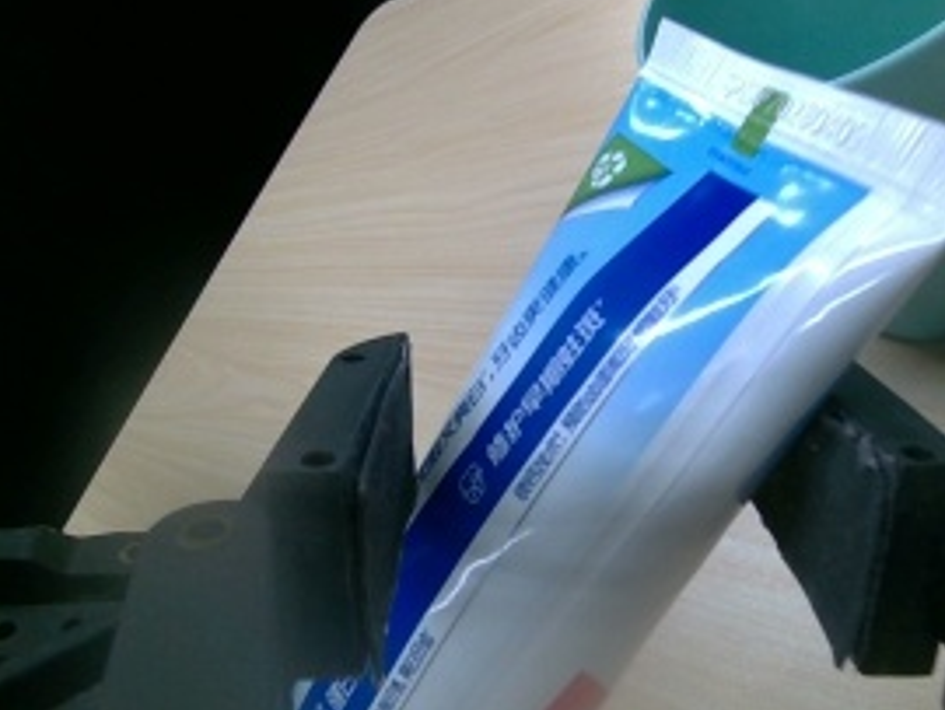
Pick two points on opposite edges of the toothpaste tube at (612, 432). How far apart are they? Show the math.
Physical size ≈ 3.5 cm
Opposite edges: (482, 361), (743, 504)
Size in the image = √((743 − 482)² + (504 − 361)²) = 298 px
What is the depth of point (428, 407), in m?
0.321
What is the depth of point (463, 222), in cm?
38.0
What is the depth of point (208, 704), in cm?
5.1
